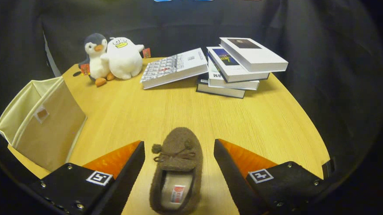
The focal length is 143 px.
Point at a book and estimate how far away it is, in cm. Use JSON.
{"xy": [175, 68], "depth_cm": 47.7}
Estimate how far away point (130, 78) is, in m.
0.562
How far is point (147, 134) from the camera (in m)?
0.340
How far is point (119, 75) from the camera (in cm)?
54.3
